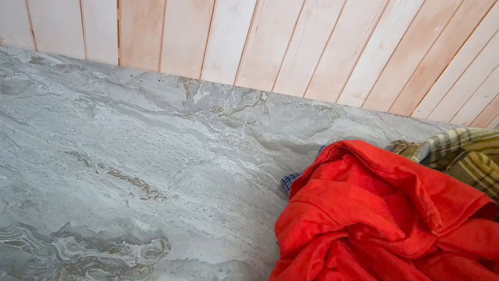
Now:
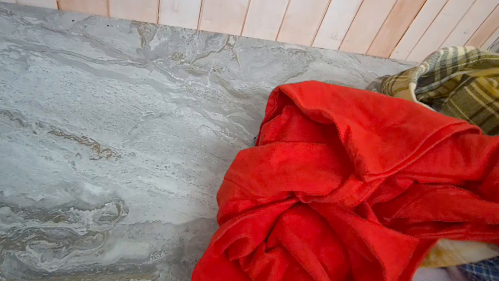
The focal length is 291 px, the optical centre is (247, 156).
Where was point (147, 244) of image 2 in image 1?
[186, 280]
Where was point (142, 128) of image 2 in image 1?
[184, 173]
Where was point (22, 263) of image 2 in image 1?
out of view
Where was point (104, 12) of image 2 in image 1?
[156, 68]
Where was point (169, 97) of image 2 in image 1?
[208, 146]
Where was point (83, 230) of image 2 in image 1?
[132, 263]
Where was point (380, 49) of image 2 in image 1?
[401, 108]
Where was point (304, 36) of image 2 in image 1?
[330, 94]
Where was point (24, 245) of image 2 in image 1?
[84, 272]
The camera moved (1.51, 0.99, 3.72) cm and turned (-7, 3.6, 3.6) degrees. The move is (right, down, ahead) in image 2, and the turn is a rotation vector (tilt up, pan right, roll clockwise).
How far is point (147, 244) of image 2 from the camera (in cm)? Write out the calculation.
In image 1: (186, 280)
Lens distortion: small, but non-square pixels can throw off triangulation
Depth by eye ~ 25.0 cm
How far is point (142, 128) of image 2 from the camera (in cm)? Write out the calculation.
In image 1: (184, 173)
Lens distortion: small
With the camera's turn undone = (184, 173) rotated by (7, -3.6, -3.6) degrees = (165, 142)
Disparity in x = 165 - 142 = 23 px
Pixels from centre = 165 - 247 = -82 px
Depth = (focal length * move right - pixels from centre * move ahead) / disparity = (291 * 1.51 - (-82) * 3.72) / 23 = (439.41 - (-305.04)) / 23 = 744.45 / 23 = 32.4 cm
